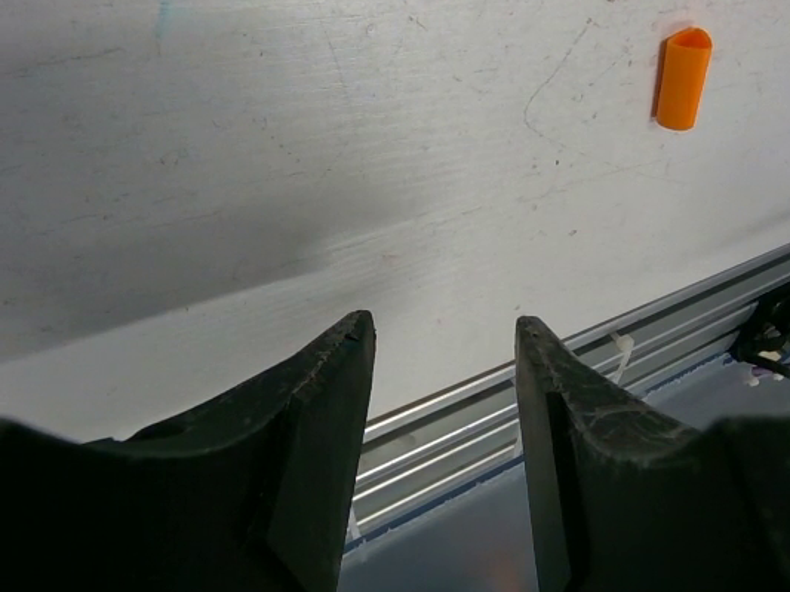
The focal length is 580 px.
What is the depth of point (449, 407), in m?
0.267
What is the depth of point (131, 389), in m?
0.155
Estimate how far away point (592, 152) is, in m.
0.191
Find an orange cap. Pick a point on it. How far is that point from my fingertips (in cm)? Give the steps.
Where the fingertips would meet: pixel (442, 328), depth ≈ 14.9 cm
Orange cap: pixel (686, 48), depth ≈ 16.9 cm
Forward = object depth - fingertip depth = 16.9 - 14.9 = 2.0 cm
Right of the fingertips ≈ 7.1 cm
Down from the fingertips ≈ -7.9 cm
Straight-line distance = √(forward² + right² + down²) = √(2.0² + 7.1² + (-7.9)²) = 10.8 cm
